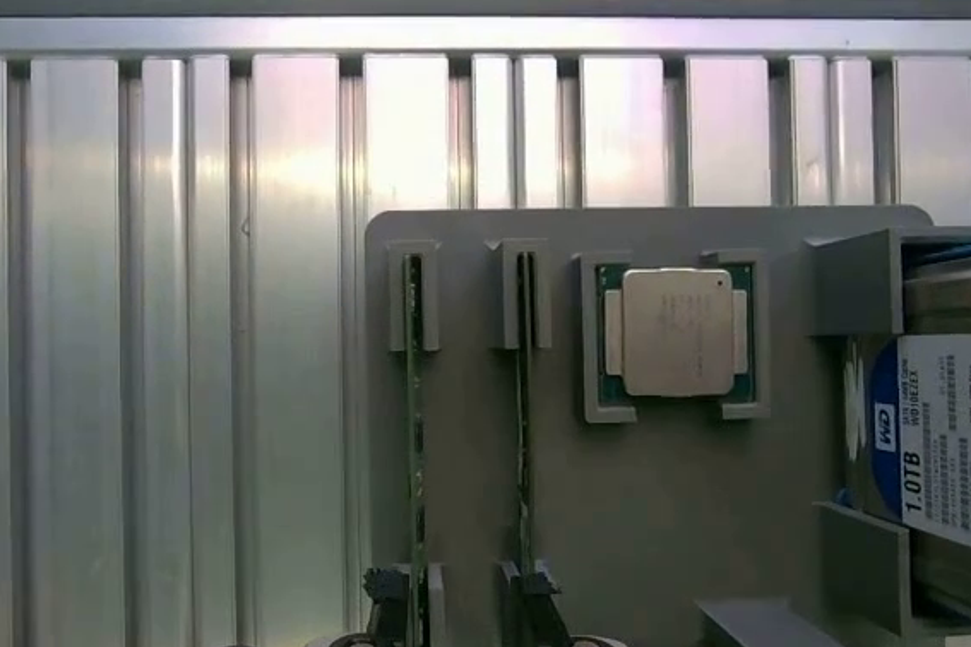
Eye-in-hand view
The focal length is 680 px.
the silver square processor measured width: 4.3 centimetres
